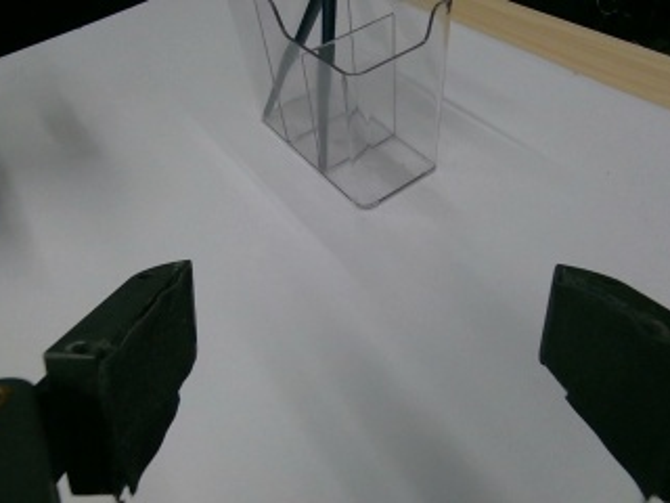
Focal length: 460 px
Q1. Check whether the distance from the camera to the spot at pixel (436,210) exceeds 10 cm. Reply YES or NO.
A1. YES

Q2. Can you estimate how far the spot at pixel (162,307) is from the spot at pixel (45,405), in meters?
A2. 0.022 m

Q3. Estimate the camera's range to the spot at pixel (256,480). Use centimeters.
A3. 18.1 cm

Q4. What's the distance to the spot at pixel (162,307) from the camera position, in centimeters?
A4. 7.8 cm

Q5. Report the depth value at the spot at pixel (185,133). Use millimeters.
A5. 334 mm

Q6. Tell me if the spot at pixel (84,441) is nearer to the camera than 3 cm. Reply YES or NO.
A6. NO

